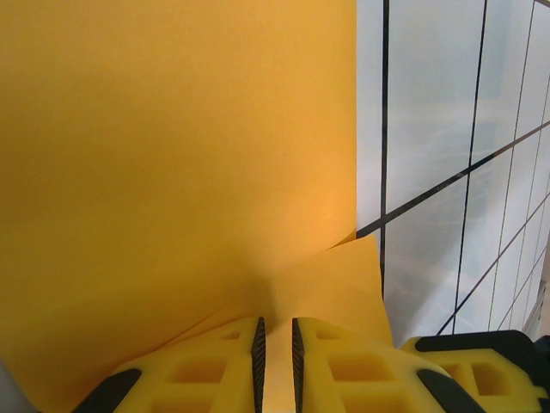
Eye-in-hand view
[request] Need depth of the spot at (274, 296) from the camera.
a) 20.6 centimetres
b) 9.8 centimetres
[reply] b) 9.8 centimetres
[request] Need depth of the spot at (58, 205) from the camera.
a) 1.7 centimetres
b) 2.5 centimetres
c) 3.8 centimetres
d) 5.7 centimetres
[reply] d) 5.7 centimetres
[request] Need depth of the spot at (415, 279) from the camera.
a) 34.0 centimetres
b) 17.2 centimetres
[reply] b) 17.2 centimetres
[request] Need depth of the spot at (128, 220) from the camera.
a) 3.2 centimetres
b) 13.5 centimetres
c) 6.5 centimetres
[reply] c) 6.5 centimetres
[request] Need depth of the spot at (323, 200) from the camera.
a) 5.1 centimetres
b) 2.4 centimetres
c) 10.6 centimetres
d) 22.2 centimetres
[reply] c) 10.6 centimetres
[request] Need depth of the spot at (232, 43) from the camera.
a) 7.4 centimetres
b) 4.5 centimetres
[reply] a) 7.4 centimetres
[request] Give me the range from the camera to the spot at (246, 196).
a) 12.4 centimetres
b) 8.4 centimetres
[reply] b) 8.4 centimetres
